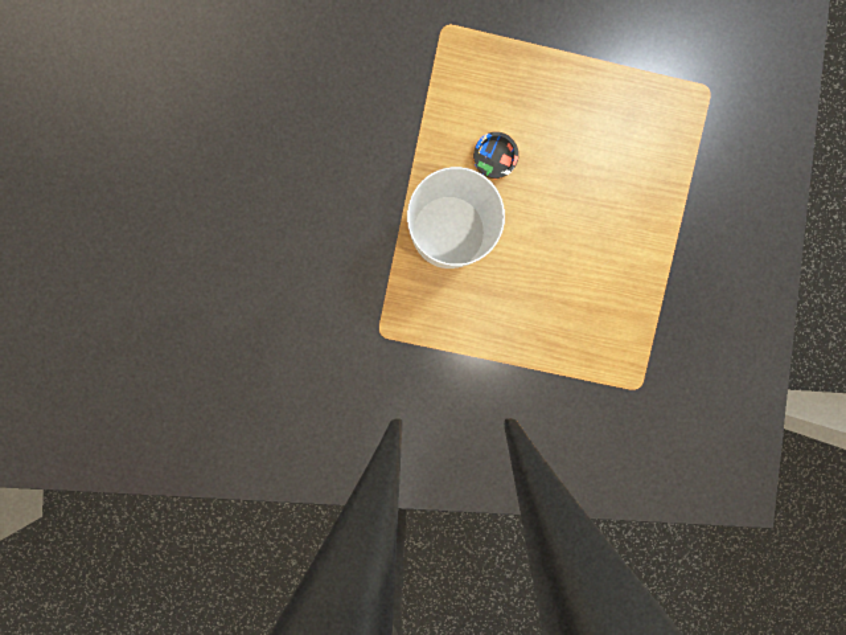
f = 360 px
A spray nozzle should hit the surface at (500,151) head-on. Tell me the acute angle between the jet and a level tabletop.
About 89 deg.
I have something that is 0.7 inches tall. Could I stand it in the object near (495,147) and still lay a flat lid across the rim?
No.
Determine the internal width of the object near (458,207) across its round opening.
About 3.8 inches.
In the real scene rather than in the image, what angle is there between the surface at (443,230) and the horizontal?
About 0 deg.
